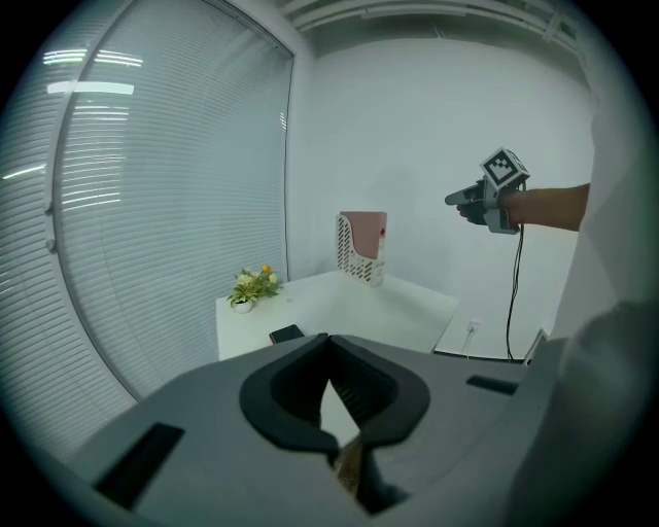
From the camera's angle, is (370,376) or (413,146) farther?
(413,146)

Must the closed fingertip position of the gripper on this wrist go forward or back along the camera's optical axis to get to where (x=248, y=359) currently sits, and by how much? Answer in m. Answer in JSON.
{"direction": "back", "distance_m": 0.042}

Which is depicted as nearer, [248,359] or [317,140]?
[248,359]

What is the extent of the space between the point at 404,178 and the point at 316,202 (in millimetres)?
649

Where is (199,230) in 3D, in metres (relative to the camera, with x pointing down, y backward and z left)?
(-0.138, -0.562, 0.573)

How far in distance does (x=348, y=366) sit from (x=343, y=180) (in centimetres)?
115.7

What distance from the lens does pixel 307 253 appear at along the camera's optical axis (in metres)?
1.217

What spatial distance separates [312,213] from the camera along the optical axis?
119.6 centimetres

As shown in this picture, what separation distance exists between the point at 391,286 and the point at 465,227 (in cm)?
65.2

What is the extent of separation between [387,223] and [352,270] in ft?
1.491

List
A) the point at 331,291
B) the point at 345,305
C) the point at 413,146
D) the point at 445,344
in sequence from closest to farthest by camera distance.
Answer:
1. the point at 345,305
2. the point at 331,291
3. the point at 413,146
4. the point at 445,344

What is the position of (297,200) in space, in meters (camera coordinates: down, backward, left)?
(-0.422, -1.018, 0.222)

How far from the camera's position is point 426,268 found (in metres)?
0.924

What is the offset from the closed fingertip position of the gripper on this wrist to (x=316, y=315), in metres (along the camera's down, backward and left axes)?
(0.117, -0.361, 0.048)

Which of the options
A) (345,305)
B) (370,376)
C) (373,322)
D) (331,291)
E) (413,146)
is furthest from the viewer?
(413,146)

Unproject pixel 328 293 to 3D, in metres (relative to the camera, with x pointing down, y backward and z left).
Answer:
(0.130, -0.609, 0.001)

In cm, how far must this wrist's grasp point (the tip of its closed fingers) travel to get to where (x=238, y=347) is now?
35.1

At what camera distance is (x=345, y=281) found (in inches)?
28.60

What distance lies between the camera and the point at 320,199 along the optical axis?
1141 millimetres

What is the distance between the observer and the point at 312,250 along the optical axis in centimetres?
125.7

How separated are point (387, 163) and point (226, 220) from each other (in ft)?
3.354

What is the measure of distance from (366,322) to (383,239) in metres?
0.359

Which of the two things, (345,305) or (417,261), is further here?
(417,261)

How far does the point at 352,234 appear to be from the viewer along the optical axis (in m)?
0.735

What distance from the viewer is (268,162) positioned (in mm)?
799

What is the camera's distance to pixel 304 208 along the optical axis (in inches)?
44.28

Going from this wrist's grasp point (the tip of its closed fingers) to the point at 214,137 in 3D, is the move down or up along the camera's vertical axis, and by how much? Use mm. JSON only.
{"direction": "up", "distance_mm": 622}
